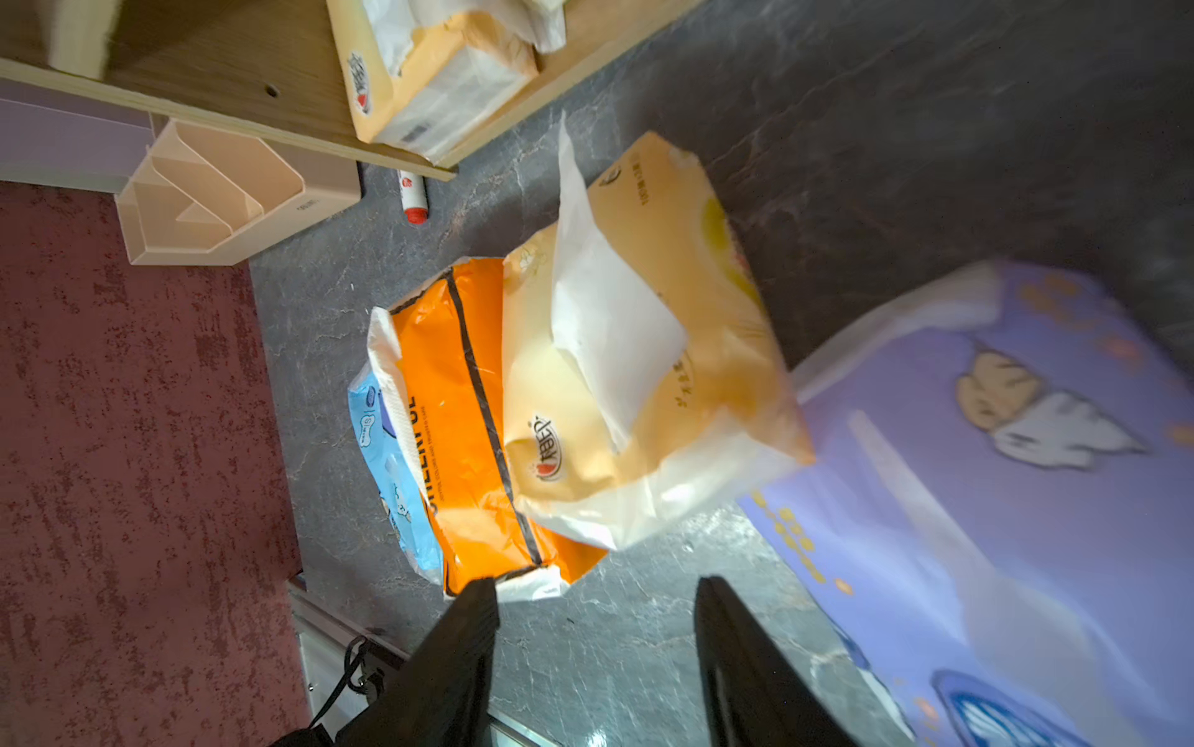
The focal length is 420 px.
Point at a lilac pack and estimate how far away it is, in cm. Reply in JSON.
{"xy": [980, 530], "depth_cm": 10.3}
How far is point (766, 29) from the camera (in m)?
0.171
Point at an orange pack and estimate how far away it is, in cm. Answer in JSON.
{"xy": [437, 351], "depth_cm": 19.4}
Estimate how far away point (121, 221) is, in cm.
45.2
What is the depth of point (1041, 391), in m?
0.103
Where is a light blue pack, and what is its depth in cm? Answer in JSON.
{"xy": [367, 408], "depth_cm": 30.8}
